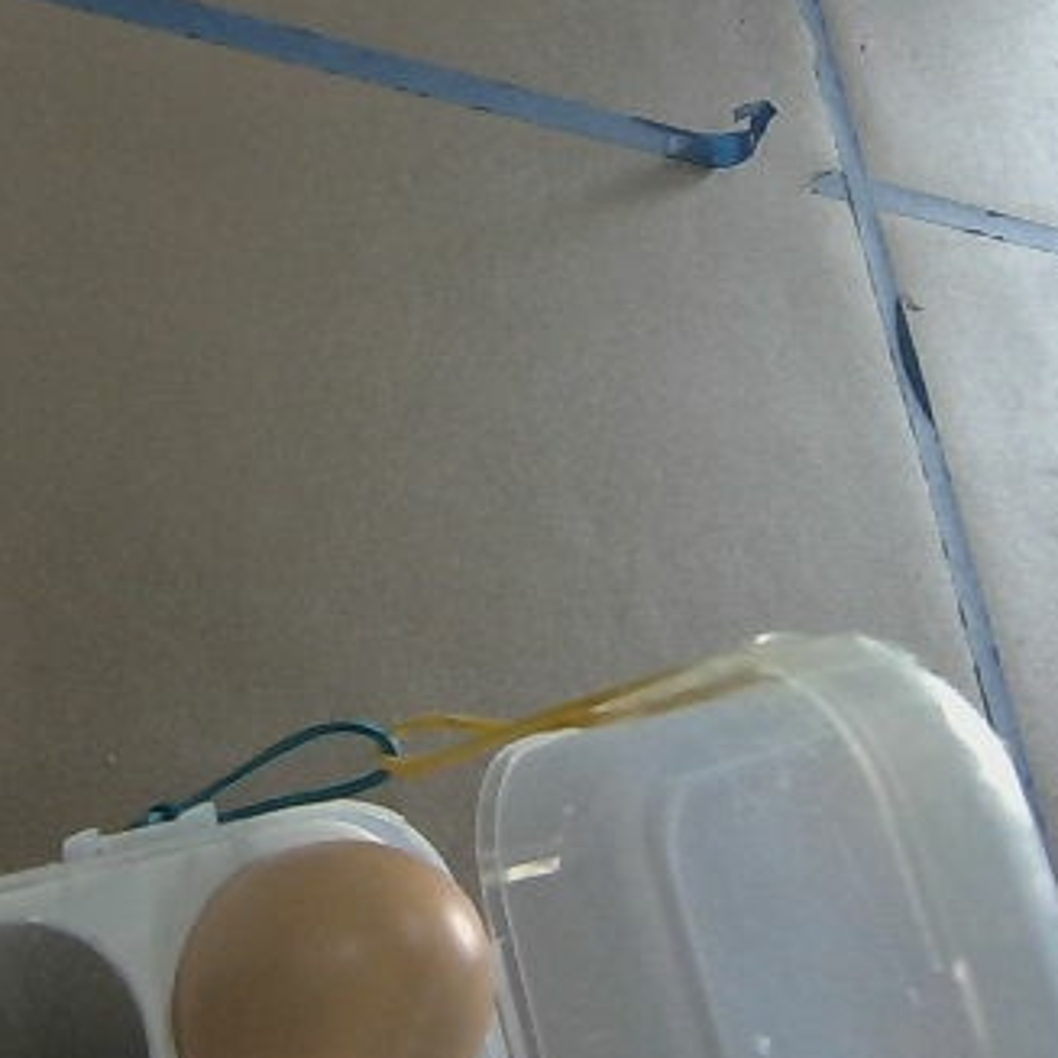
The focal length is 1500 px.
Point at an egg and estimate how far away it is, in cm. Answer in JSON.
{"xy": [338, 959], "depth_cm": 21.1}
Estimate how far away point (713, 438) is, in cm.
37.4
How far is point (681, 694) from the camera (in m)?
0.196
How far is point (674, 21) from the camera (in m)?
0.438
